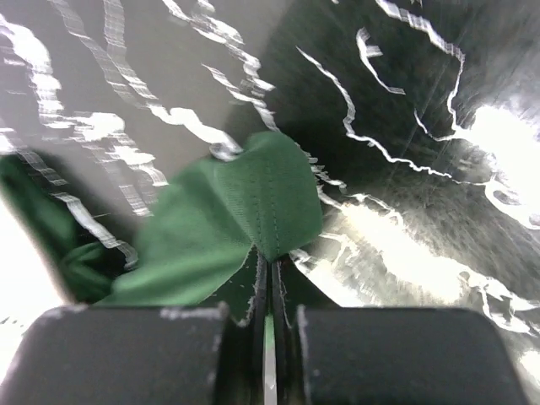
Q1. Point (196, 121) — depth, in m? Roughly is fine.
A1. 0.18 m

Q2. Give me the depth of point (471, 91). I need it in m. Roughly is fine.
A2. 0.12 m

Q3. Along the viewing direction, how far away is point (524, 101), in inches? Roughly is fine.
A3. 5 in

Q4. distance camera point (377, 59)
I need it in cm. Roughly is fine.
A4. 13 cm

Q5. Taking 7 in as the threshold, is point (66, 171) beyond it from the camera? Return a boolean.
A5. True

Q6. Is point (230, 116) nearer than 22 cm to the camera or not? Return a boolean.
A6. True

